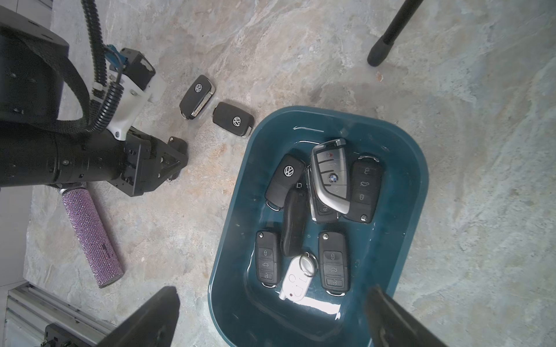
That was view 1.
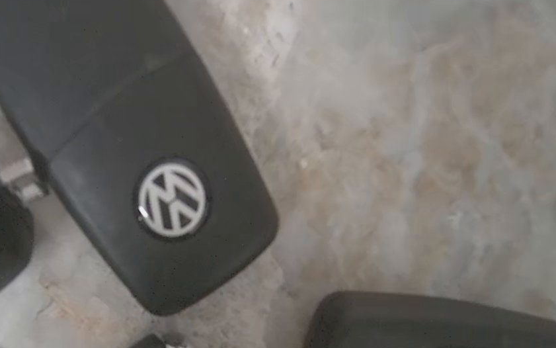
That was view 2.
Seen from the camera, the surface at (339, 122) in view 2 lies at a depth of 11.2 cm.
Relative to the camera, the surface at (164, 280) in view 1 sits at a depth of 33.6 cm.
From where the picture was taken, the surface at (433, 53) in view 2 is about 11.9 cm away.
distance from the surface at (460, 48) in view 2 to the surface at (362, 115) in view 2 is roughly 2.7 cm
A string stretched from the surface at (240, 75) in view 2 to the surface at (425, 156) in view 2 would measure 4.8 cm.
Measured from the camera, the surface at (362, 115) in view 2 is 11.4 cm away.
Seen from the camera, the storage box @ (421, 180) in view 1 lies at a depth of 15.5 cm.
